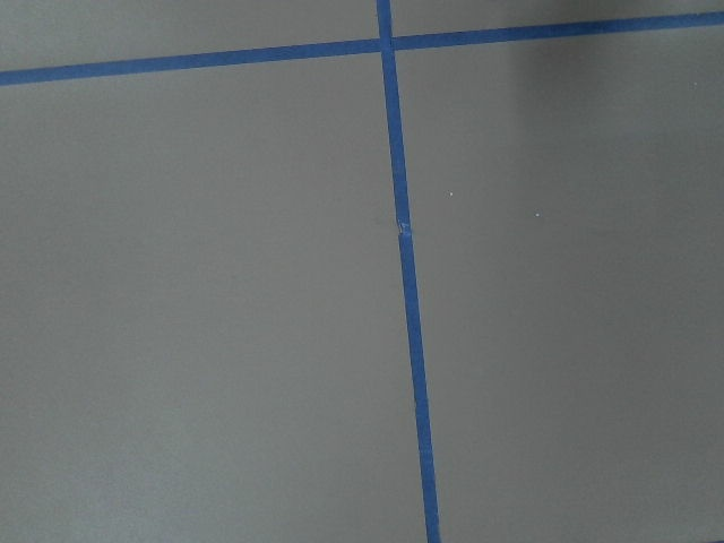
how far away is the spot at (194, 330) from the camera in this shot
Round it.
39 centimetres
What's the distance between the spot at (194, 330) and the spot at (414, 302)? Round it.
16 centimetres
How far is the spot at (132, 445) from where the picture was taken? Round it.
39 centimetres
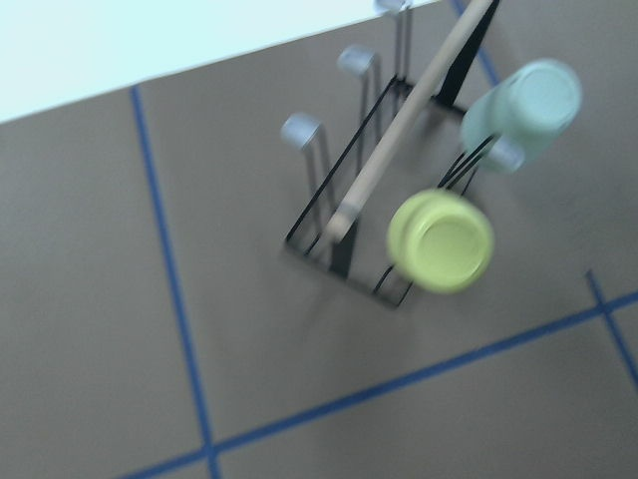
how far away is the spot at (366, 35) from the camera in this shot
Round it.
53 centimetres
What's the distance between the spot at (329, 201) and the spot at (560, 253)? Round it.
24 centimetres
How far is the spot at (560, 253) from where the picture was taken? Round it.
46 centimetres
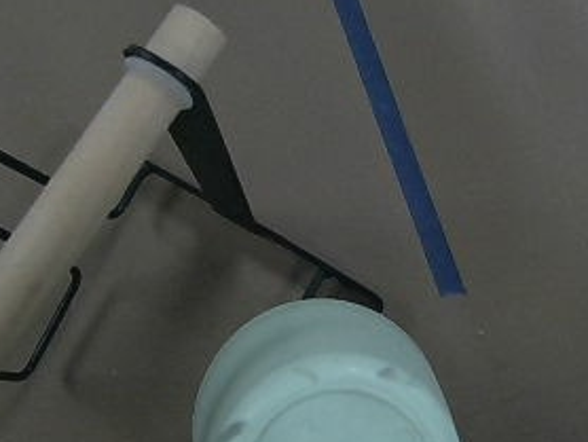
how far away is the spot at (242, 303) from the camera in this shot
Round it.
38 centimetres
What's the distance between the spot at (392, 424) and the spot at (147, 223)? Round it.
19 centimetres
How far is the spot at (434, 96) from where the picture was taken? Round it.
40 centimetres
